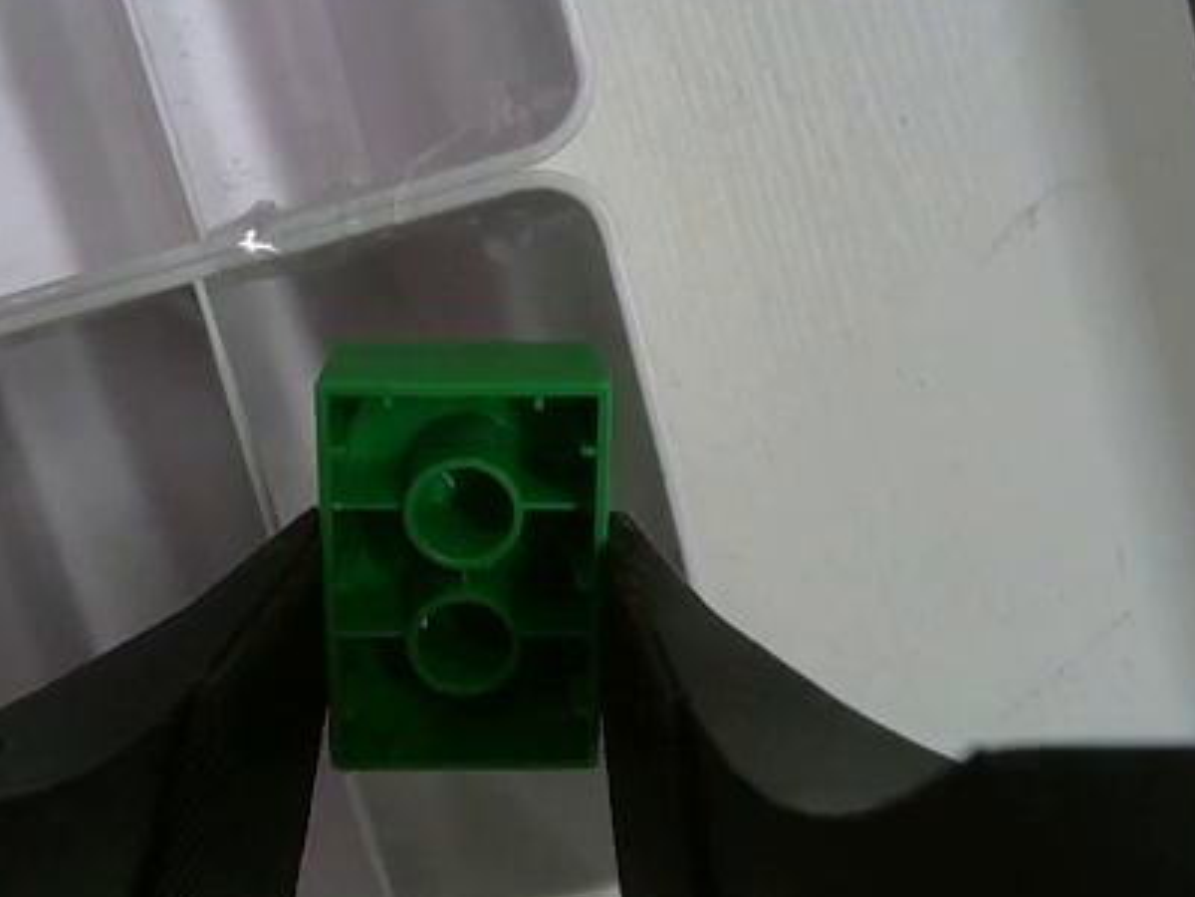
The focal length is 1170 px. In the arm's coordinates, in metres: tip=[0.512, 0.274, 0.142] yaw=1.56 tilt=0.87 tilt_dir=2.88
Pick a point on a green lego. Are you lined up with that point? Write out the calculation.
Green lego: pixel (467, 572)
Going straight down, the gripper lands at: (465, 539)
Error right in the image: about -0.004 m
Error up in the image: about -0.001 m
Image right, in the arm's axes = (cos(yaw), sin(yaw)) = (cos(1.56), sin(1.56)) = (0.011, 1.000)
Image up, in the arm's axes = (-sin(yaw), cos(yaw)) = (-1.000, 0.011)
Move = error right * image right + error up * image up = -0.004 * (0.011, 1.000) + (-0.001) * (-1.000, 0.011) = (0.001, -0.004) m
New position = tip + move = (0.512, 0.274) + (0.001, -0.004) = (0.513, 0.270) m
Distance to move = sqrt(0.001^2 + (-0.004)^2) = 0.004 m
Lined up (within 0.02 m)? 0.004 < 0.02, so yes
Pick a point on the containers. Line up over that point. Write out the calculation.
Containers: pixel (7, 318)
Going straight down, the gripper lands at: (465, 539)
Error right in the image: about -0.056 m
Error up in the image: about 0.027 m
Image right, in the arm's axes = (cos(yaw), sin(yaw)) = (cos(1.56), sin(1.56)) = (0.011, 1.000)
Image up, in the arm's axes = (-sin(yaw), cos(yaw)) = (-1.000, 0.011)
Move = error right * image right + error up * image up = -0.056 * (0.011, 1.000) + 0.027 * (-1.000, 0.011) = (-0.028, -0.056) m
New position = tip + move = (0.512, 0.274) + (-0.028, -0.056) = (0.484, 0.218) m
Distance to move = sqrt((-0.028)^2 + (-0.056)^2) = 0.063 m
Lined up before moving (within 0.02 m)? 0.063 >= 0.02, so no
